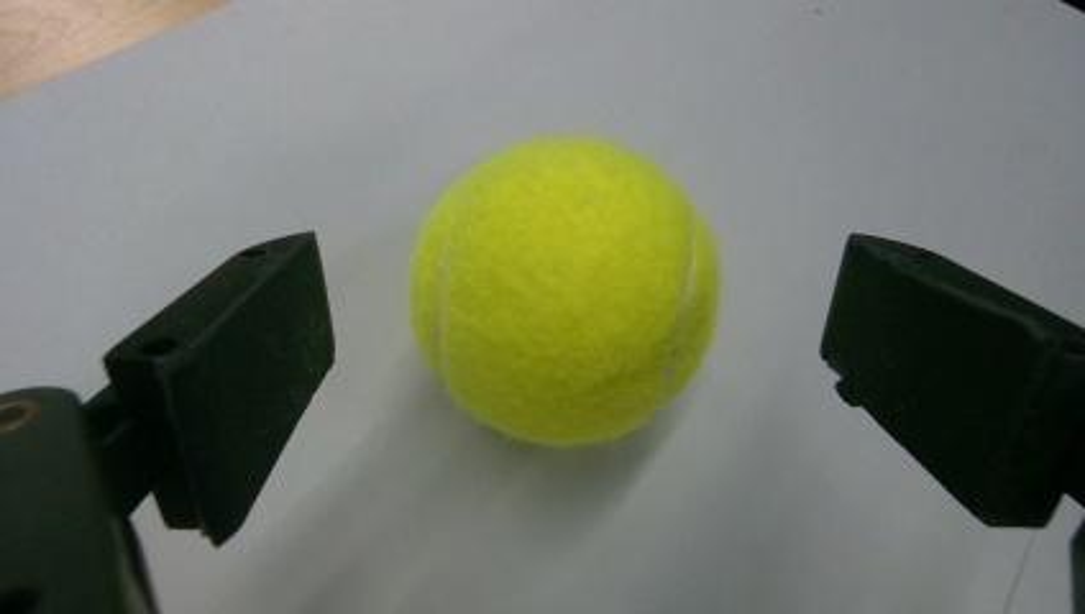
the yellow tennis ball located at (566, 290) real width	2.4 in
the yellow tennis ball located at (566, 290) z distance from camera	3.7 in
